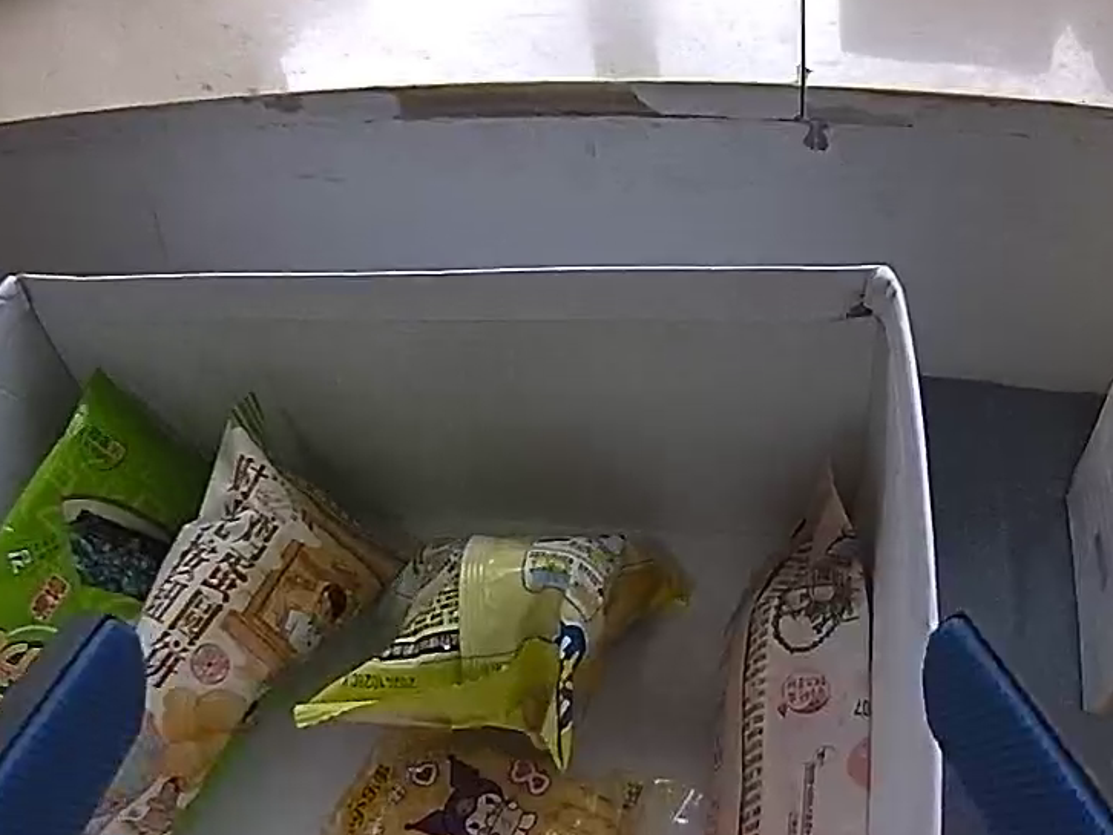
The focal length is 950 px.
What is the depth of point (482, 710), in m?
0.233
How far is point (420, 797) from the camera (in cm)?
24.8
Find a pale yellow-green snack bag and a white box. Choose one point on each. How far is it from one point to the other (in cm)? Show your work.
Pale yellow-green snack bag: at (505, 627), depth ~ 23.6 cm
White box: at (682, 405), depth ~ 26.8 cm
Gap in the image plane ~ 7.5 cm
Depth gap = 26.8 - 23.6 = 3.2 cm
Total distance = sqrt(gap in the image plane**2 + depth gap**2) = sqrt(7.5**2 + 3.2**2) = 8.2 cm
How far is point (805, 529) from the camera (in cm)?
26.8
